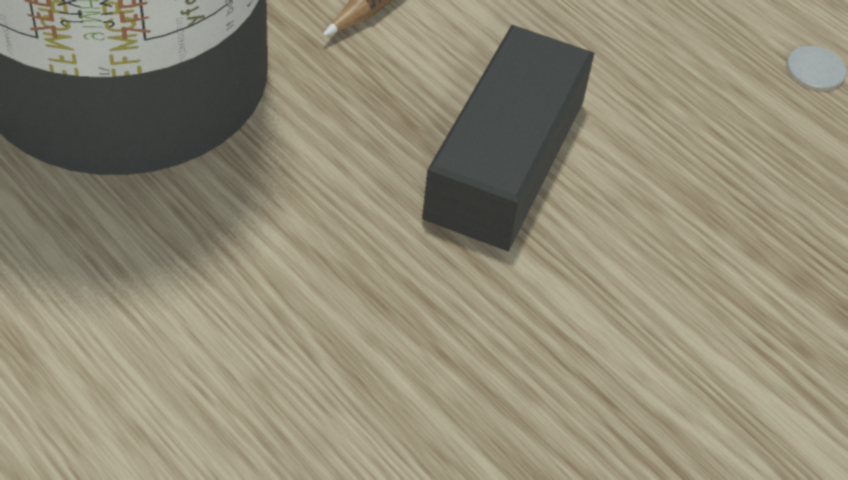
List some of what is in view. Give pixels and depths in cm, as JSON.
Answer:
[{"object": "coin", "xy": [816, 68], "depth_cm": 44.5}]

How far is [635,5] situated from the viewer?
461 mm

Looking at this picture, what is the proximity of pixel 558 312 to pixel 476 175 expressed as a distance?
0.144ft

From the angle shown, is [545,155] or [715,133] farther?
[715,133]

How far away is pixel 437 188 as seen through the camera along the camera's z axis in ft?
1.254

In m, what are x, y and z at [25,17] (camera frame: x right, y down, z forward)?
(-0.102, -0.057, 0.354)

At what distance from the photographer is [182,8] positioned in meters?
0.359

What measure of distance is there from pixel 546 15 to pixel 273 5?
8.9 centimetres

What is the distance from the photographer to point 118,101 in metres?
0.376

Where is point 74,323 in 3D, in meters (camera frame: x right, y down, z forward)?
(-0.093, 0.022, 0.366)

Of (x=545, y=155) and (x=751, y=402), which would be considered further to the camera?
(x=545, y=155)

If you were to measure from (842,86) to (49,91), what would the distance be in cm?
24.6

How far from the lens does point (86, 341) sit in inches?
14.28

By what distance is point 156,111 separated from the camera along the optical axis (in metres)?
0.383

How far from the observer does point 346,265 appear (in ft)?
1.261

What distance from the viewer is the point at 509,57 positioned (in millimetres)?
406

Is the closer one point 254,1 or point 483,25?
point 254,1

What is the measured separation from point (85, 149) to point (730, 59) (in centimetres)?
20.6
